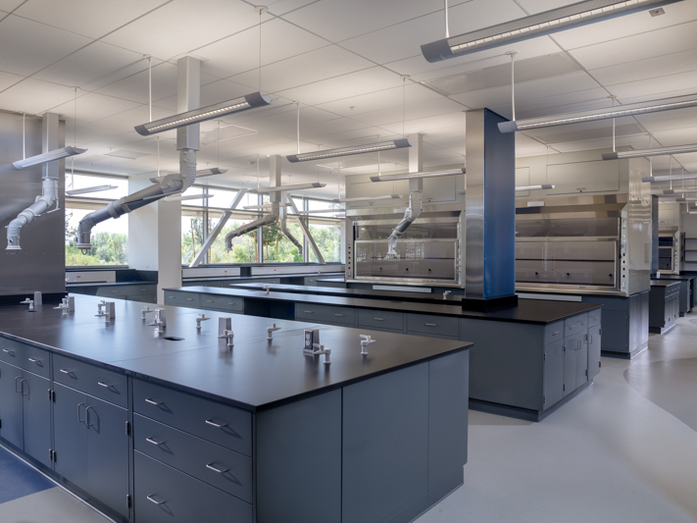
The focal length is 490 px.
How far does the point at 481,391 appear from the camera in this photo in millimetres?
4212

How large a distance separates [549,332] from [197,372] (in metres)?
2.91

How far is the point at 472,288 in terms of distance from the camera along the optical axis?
16.4 ft

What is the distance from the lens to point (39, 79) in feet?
14.4

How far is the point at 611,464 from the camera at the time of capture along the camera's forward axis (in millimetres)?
3162

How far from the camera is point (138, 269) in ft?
31.0

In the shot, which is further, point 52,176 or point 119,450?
point 52,176

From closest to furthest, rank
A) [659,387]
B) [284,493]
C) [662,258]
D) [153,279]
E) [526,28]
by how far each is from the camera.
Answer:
[284,493] < [526,28] < [659,387] < [153,279] < [662,258]

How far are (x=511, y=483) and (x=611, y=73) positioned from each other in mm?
3392

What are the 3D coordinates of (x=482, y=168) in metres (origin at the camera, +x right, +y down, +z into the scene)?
(1.37, -0.95, 5.00)

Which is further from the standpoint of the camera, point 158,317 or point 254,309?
point 254,309

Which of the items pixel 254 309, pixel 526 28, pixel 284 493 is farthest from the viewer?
pixel 254 309

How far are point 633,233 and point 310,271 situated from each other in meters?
7.28

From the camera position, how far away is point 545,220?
24.5ft

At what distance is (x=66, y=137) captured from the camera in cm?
636

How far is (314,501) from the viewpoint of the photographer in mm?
1939

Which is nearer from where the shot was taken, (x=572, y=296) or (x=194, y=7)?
(x=194, y=7)

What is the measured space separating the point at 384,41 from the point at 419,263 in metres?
5.21

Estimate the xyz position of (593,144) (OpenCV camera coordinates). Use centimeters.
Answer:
(335, -160, 669)

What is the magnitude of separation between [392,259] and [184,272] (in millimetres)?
4089

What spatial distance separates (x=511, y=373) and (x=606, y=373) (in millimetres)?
2282

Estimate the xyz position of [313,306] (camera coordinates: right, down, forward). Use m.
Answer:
(-0.39, 0.50, 5.45)

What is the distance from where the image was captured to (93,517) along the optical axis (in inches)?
100
